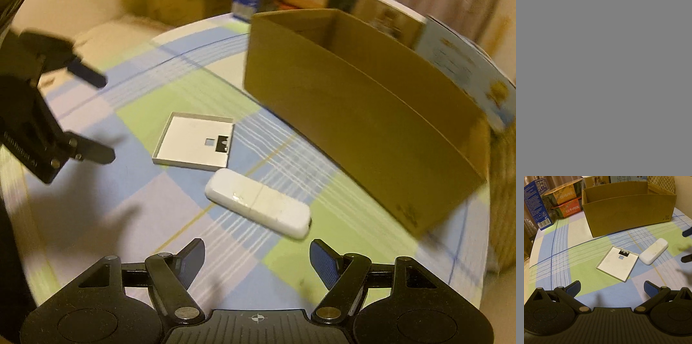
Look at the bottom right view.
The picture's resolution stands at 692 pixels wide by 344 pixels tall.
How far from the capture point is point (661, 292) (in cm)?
7.8

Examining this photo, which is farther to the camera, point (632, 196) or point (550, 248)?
point (550, 248)

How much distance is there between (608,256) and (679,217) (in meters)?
0.409

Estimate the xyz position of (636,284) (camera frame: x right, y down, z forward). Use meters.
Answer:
(0.066, 0.059, 0.217)

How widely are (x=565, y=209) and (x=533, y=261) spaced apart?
0.292 m

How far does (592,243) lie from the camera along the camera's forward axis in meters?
0.316

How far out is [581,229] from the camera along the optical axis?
1.222 feet

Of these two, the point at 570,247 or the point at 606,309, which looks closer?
the point at 606,309

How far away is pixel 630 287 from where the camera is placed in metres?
0.216

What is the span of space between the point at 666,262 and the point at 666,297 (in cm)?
19.3

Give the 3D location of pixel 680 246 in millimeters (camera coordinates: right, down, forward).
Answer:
(244, -46, 257)

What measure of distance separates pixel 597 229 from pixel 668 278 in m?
0.257

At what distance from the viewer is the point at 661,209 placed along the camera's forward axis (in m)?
0.274

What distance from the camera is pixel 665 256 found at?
0.246 meters

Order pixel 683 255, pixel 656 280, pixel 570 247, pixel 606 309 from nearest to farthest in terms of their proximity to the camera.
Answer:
pixel 606 309 < pixel 656 280 < pixel 683 255 < pixel 570 247

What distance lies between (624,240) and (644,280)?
146 mm

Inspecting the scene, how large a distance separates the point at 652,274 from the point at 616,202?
21.8cm

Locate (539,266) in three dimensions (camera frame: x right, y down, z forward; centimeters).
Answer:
(-25.5, 2.6, 29.5)

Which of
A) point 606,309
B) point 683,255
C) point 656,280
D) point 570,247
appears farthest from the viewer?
point 570,247

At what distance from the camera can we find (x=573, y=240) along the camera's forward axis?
0.340m

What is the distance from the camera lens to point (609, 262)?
0.867ft

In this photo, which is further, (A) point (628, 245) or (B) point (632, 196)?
(A) point (628, 245)

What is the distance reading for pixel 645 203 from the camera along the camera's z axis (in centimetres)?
24.7
